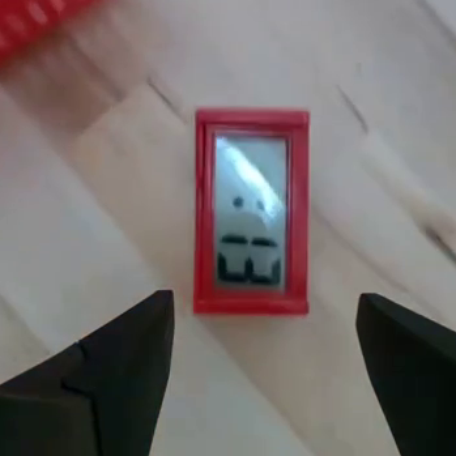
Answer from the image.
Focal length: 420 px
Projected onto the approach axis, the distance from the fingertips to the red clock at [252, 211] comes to 3.4 cm.
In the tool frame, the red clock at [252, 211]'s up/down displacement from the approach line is 1.6 cm up.
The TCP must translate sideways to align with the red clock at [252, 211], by 0.3 cm to the left.
